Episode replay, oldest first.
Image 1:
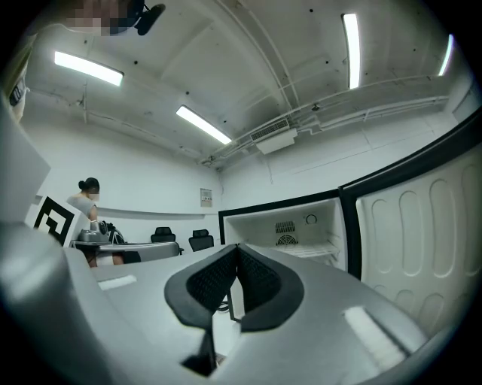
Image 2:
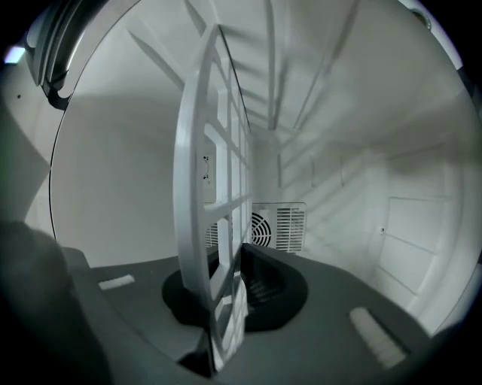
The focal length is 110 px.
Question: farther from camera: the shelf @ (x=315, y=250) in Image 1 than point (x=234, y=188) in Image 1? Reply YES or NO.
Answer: NO

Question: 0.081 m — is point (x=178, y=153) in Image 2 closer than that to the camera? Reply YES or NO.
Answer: YES

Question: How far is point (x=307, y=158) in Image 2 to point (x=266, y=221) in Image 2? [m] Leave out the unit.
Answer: 0.13

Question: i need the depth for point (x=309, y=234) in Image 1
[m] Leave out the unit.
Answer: 0.43

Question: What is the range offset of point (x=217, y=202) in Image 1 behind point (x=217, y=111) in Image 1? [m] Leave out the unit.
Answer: 1.50

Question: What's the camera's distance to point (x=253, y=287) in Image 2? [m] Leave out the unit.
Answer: 0.08

